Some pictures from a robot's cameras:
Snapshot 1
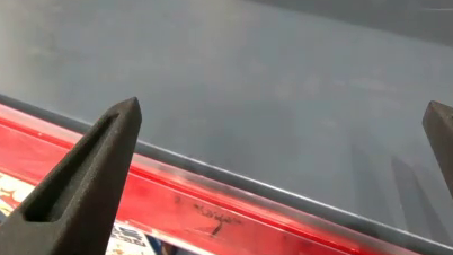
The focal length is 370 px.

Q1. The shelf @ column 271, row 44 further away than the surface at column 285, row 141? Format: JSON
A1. {"estimate": true}

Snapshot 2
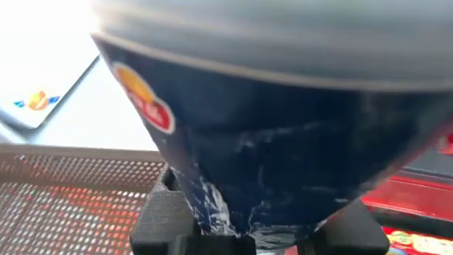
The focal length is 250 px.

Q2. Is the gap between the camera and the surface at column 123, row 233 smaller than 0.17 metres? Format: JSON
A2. {"estimate": false}

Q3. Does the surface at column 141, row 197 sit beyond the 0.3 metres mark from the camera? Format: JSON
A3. {"estimate": true}

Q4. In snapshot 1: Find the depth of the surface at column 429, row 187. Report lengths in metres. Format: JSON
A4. {"estimate_m": 0.166}

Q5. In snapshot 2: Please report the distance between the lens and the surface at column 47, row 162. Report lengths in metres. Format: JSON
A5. {"estimate_m": 0.392}

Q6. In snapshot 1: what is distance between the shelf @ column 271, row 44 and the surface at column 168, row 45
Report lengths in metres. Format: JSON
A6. {"estimate_m": 0.065}

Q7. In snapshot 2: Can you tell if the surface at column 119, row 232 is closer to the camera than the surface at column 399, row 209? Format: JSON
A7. {"estimate": false}

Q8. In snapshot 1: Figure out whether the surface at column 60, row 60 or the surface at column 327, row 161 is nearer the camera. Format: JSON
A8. {"estimate": "surface at column 327, row 161"}

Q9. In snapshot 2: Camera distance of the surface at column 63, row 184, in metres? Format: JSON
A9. {"estimate_m": 0.419}

